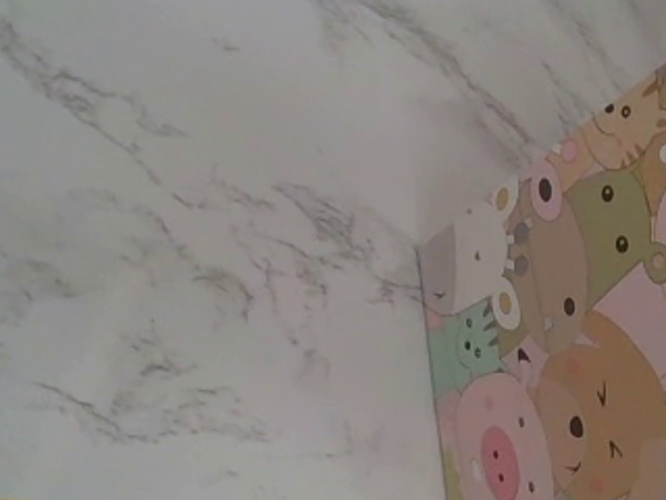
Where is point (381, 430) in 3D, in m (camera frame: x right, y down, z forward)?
(0.020, 0.073, 0.325)

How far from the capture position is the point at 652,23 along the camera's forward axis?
50.1 cm

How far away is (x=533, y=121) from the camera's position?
0.425m

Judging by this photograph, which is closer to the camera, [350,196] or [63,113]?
[63,113]

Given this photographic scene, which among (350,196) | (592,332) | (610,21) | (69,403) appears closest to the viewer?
(592,332)

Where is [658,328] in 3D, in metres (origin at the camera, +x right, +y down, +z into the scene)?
(0.097, 0.023, 0.233)

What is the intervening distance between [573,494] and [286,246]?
0.493 feet

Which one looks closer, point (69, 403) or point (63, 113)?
point (69, 403)

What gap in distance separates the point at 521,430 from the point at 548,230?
0.073 meters

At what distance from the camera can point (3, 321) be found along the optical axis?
0.284m

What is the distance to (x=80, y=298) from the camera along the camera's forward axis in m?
0.297

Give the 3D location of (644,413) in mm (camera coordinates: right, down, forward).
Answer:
(94, 49, 236)

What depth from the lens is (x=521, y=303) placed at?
294 mm

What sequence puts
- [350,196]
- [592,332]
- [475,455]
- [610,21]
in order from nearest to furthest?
[592,332] < [475,455] < [350,196] < [610,21]

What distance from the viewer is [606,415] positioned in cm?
25.0

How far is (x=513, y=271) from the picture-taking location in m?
0.299

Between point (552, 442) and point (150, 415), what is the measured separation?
0.142m

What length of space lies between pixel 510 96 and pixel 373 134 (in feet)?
0.300

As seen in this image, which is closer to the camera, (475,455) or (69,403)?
(69,403)

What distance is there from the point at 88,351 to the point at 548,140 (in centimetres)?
25.7

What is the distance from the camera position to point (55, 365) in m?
0.285

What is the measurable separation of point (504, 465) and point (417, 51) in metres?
0.213

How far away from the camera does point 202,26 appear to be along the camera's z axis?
36.2cm
